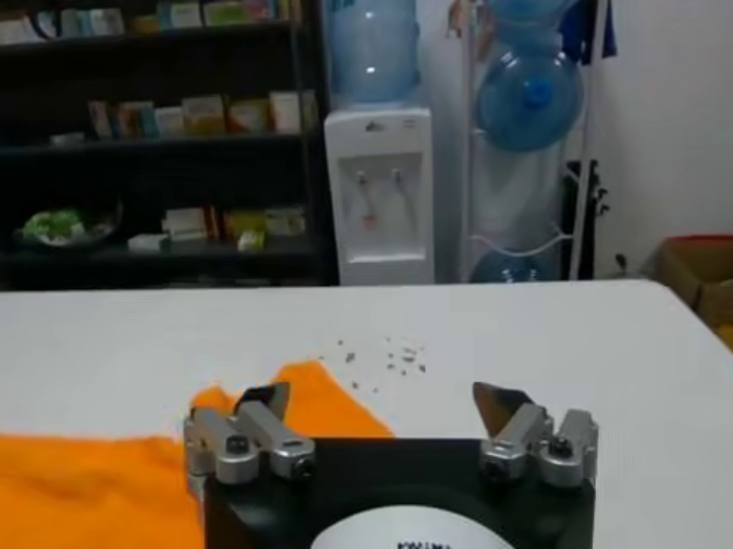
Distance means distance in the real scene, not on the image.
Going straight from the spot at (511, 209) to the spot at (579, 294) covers 1.327 m.
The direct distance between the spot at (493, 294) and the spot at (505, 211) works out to 1.332 m.
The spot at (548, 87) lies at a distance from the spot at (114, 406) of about 1.149 m.
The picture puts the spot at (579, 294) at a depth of 0.539 m.
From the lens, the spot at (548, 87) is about 1.177 m away.
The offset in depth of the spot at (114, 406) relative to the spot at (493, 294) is -0.130 m.
